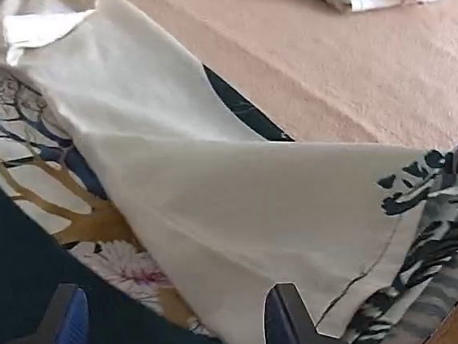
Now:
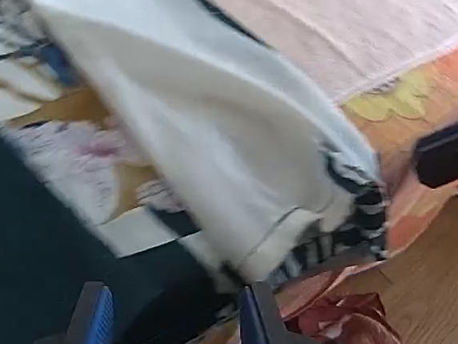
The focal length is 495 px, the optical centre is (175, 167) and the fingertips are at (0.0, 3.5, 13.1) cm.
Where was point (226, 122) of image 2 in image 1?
[269, 237]
